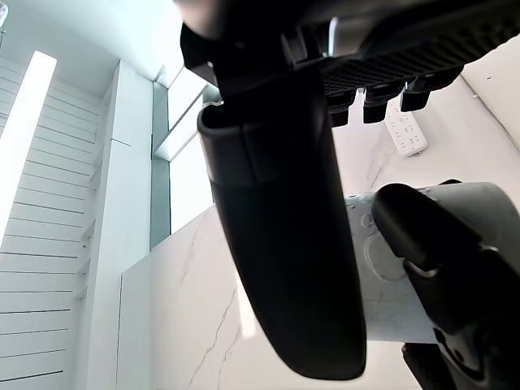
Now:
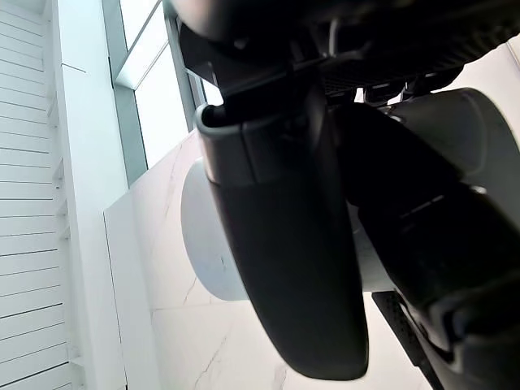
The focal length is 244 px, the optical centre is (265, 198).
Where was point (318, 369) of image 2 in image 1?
on the gripper
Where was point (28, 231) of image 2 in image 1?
[47, 289]
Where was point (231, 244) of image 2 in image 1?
on the gripper
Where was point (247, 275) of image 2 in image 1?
on the gripper
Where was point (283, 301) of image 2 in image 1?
on the gripper
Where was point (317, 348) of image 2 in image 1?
on the gripper
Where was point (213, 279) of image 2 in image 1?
out of view
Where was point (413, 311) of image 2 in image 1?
on the gripper
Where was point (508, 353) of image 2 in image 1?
on the gripper
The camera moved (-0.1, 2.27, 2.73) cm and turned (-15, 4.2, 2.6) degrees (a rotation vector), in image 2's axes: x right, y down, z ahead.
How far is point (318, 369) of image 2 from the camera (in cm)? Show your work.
In image 1: it moves with the camera, so can't triangulate
Depth by eye ≈ 7.3 cm
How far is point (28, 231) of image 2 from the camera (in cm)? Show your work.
In image 1: (47, 289)
Lens distortion: small
With the camera's turn undone = (47, 289) rotated by (15, -4.2, -2.6) degrees = (32, 235)
Parallax in x = 32 - 28 = 4 px, too small to triangulate
Depth by eye ≈ 148.1 cm
